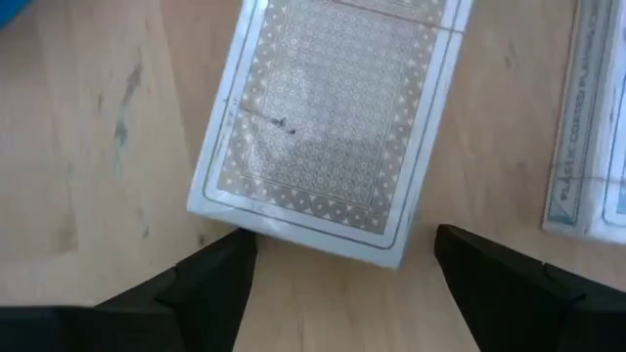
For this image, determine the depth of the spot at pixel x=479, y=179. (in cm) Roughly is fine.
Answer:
The depth is 10 cm.
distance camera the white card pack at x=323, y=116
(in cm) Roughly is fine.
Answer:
Its depth is about 9 cm.
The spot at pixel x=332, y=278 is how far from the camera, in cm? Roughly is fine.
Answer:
The spot at pixel x=332, y=278 sits about 10 cm away.
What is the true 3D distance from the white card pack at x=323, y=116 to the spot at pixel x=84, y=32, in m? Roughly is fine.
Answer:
I get 0.09 m.
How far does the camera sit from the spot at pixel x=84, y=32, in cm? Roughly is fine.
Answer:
Its depth is about 11 cm.
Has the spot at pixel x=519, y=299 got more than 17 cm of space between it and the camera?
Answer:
No
